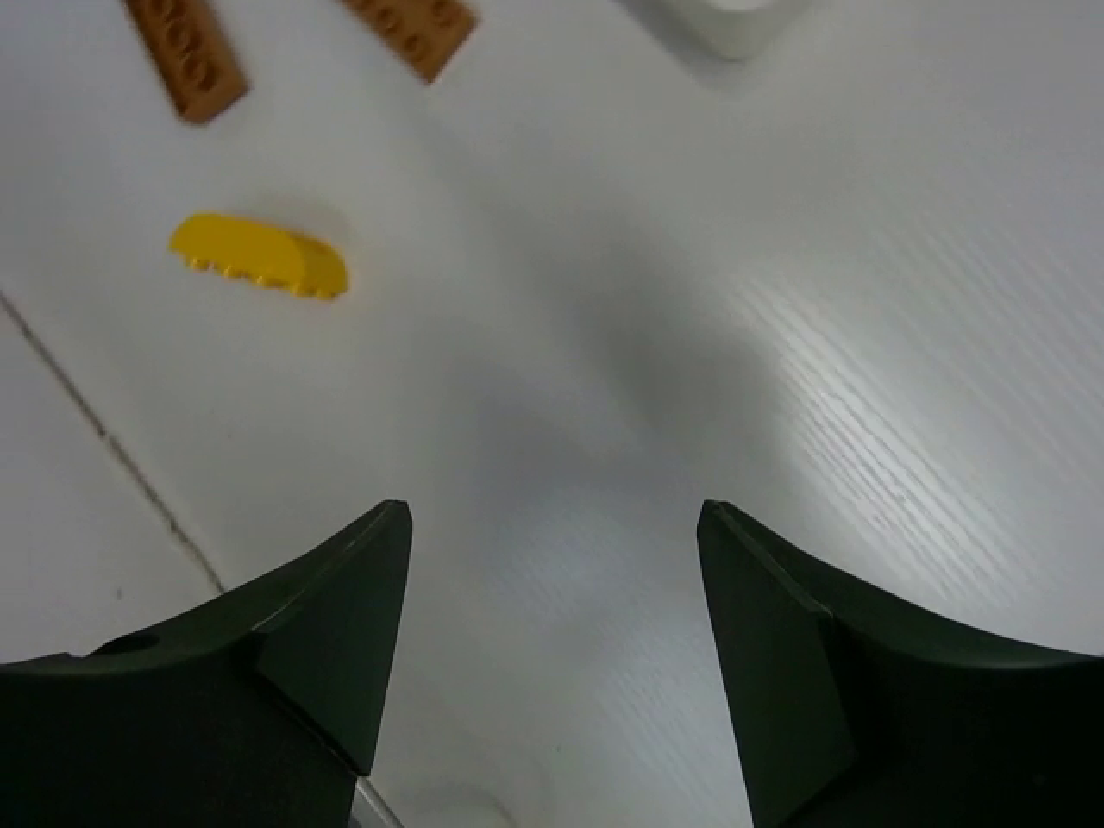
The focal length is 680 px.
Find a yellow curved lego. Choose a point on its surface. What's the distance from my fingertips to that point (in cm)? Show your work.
Where the fingertips would meet: pixel (551, 521), depth ≈ 14.9 cm
Yellow curved lego: pixel (273, 257), depth ≈ 25.8 cm
Ahead = object depth − fingertip depth = 25.8 − 14.9 = 10.9 cm
Right of the fingertips ≈ -10.9 cm
Down from the fingertips ≈ -8.4 cm
Total distance = √(ahead² + right² + down²) = √(10.9² + (-10.9)² + (-8.4)²) = 17.6 cm
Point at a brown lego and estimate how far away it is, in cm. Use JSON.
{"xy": [185, 42], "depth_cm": 28.3}
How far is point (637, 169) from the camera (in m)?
0.252
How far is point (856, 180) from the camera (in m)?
0.235
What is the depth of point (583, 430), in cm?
26.5
